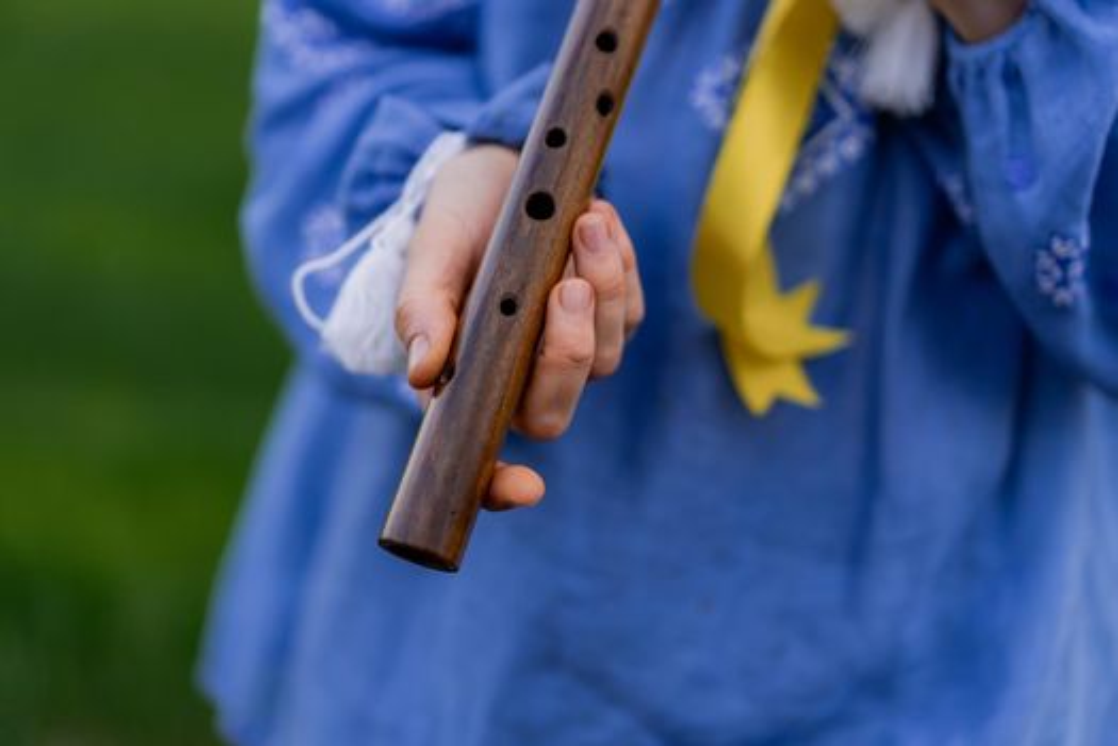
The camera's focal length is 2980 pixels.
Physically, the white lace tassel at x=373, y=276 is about 8 cm in length.
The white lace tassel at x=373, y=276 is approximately 3 cm in width.
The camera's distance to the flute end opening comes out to 90 cm.
